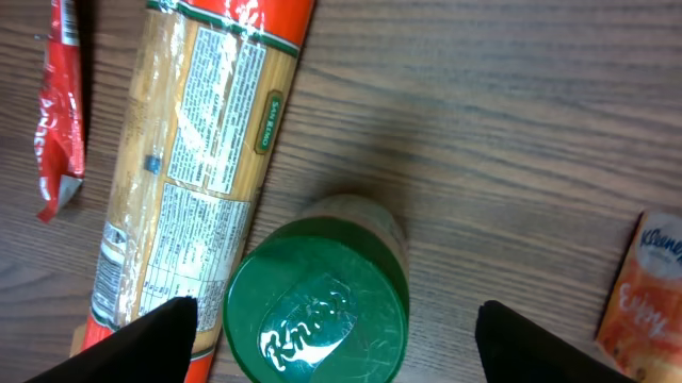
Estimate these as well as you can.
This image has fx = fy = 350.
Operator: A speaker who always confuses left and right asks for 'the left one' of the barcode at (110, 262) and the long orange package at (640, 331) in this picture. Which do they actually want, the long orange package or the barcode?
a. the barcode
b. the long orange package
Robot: b
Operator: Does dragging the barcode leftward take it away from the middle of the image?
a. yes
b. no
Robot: a
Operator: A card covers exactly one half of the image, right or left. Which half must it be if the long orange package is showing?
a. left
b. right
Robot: a
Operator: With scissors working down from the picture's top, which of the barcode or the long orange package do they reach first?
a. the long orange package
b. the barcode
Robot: b
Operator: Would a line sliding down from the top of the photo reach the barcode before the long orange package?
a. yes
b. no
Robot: a
